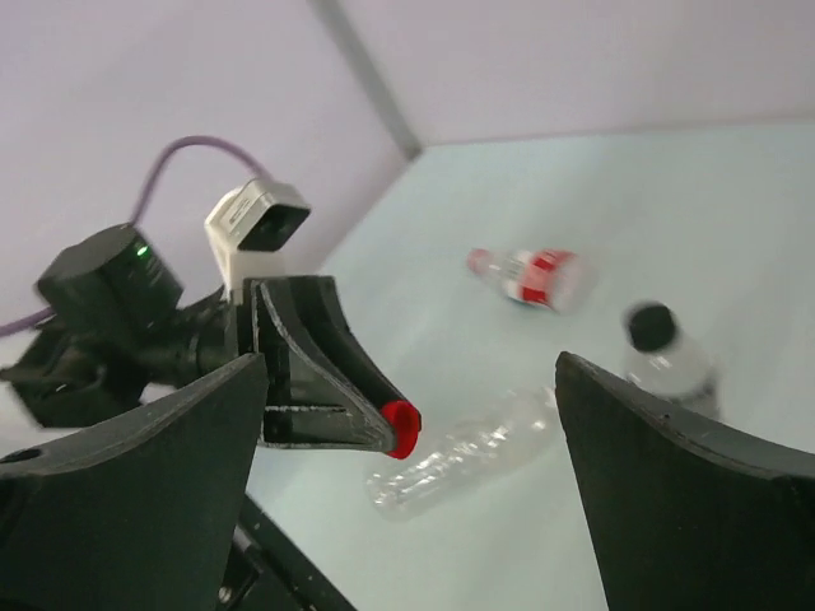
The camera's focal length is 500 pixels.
From the camera's view, a person staring at the black cap at (x=652, y=325) hears 'look at the labelled bottle at (x=485, y=448)'. Which way do they turn, left or right? Answer: Left.
Of the black cap at (x=652, y=325) and the labelled bottle at (x=485, y=448), how many sit further right in the photo than the labelled bottle at (x=485, y=448): none or one? Answer: One.
